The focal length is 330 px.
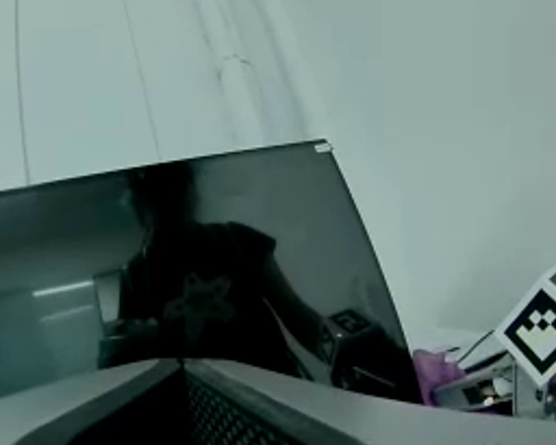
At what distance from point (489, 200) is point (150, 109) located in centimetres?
88.3

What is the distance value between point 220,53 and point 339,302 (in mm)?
679

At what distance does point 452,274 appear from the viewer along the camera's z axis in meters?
0.914

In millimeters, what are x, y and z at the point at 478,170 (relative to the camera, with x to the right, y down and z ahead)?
(522, -124, 822)

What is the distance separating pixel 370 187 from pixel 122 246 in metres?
0.911

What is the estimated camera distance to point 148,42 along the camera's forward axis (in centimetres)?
76.1

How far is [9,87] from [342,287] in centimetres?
81.4

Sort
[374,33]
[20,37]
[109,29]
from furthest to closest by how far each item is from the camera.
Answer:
1. [374,33]
2. [109,29]
3. [20,37]

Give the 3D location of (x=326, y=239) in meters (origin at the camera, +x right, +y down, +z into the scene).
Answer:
(0.057, 0.020, 0.394)

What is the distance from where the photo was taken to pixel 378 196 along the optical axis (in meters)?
1.055

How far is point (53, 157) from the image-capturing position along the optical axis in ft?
1.976

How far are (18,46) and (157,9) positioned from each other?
0.412 metres

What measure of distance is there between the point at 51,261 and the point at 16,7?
2.770 feet

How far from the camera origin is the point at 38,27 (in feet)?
1.998

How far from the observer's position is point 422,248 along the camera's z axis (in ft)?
3.201

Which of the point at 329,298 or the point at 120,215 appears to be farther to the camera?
the point at 329,298

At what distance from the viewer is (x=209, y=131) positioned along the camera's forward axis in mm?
806

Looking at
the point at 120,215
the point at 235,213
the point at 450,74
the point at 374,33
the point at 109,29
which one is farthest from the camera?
the point at 374,33

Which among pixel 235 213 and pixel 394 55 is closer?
pixel 235 213

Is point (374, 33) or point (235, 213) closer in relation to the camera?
point (235, 213)

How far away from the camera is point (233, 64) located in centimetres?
75.4

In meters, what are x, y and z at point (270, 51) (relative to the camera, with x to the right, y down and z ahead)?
(-0.005, -0.532, 0.954)

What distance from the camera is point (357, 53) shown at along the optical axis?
1005 mm
